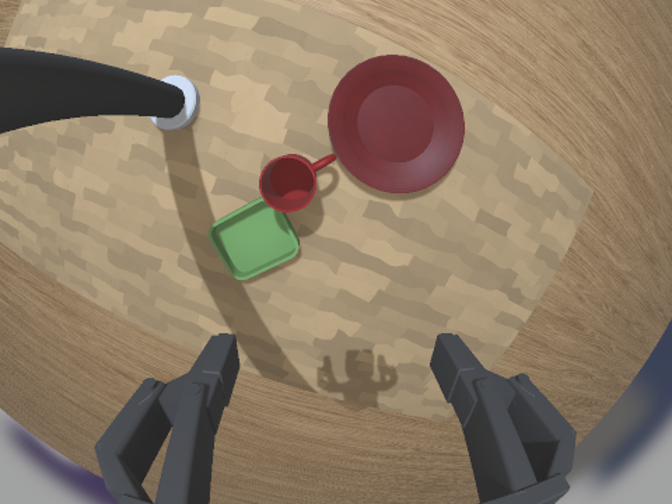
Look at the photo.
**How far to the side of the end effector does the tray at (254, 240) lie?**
left by 11.0 cm

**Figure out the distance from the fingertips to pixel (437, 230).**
43.5 cm

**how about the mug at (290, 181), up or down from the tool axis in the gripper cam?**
up

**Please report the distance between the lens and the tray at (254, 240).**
49.3 cm

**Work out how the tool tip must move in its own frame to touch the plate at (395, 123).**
right by 11.5 cm / up by 11.7 cm / forward by 37.8 cm

